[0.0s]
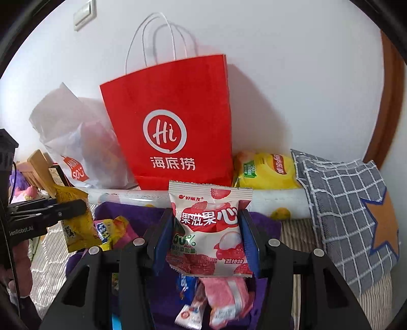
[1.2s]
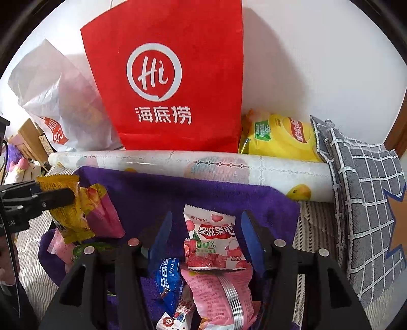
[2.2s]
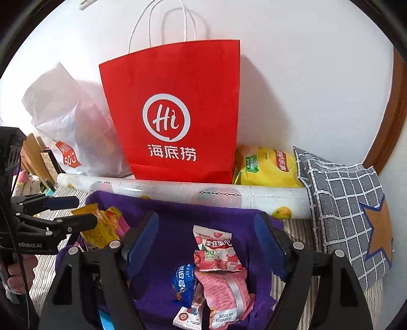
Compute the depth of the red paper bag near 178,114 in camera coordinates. around 22.0 centimeters
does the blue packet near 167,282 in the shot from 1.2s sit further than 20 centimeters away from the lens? no
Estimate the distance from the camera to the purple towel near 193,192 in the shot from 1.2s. around 20.1 centimeters
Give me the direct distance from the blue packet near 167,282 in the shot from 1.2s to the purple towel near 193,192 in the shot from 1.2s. around 11.5 centimeters
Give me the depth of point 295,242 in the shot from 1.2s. around 16.7 centimeters
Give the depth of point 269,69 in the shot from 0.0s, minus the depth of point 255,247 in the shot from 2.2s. 3.8 centimeters
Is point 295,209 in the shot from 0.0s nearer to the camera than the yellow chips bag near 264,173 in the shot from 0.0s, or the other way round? point 295,209 in the shot from 0.0s
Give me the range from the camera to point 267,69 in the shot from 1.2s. around 21.5 centimeters
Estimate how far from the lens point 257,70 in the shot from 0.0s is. around 25.0 centimeters
